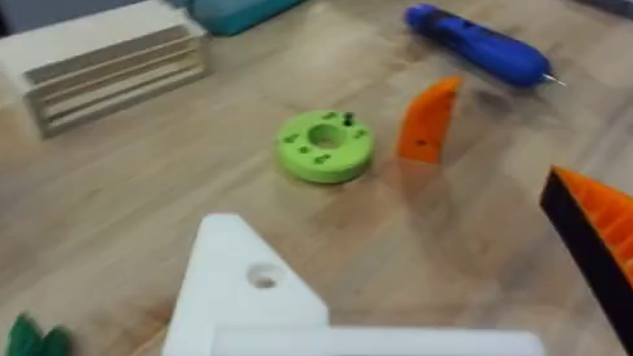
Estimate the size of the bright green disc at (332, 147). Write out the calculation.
Real size ≈ 8.7 cm
Endpoints: (276, 147), (373, 147)
Size in the image = 373 - 276 = 97 px
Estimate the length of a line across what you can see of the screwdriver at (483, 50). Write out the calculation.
Real size ≈ 4.4 cm
Endpoints: (474, 65), (494, 32)
Size in the image = sqrt((494 - 474)^2 + (65 - 32)^2) = 39 px
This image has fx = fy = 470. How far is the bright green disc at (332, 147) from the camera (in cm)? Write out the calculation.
Depth = focal length * real size / size in the image = 470 * 8.7 / 97 = 42.2 cm
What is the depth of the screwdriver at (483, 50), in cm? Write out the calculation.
Depth = focal length * real size / size in the image = 470 * 4.4 / 39 = 53.0 cm
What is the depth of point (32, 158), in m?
0.423
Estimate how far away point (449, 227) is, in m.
0.388
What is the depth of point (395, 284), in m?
0.344
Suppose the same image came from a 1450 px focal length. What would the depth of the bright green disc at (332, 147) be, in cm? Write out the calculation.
Depth = focal length * real size / size in the image = 1450 * 8.7 / 97 = 130.1 cm
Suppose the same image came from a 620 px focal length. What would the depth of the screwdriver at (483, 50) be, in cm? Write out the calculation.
Depth = focal length * real size / size in the image = 620 * 4.4 / 39 = 69.9 cm
